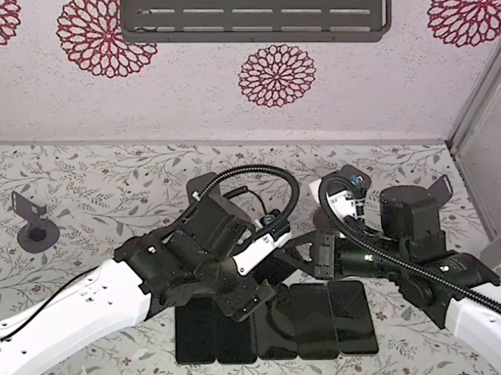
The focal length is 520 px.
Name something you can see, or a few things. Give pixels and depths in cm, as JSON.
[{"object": "black phone on purple stand", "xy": [195, 334], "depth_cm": 92.5}, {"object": "far left grey stand", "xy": [40, 234], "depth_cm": 106.4}]
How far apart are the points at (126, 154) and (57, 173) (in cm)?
16.4
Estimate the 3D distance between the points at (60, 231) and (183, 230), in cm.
54.1
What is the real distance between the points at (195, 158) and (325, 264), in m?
0.590
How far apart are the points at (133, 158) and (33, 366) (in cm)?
78.9
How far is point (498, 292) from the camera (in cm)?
55.2
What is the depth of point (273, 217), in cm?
66.6
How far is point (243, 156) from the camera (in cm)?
122.6
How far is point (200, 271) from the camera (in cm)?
62.1
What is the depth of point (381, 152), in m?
1.233
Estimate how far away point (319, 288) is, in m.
0.984
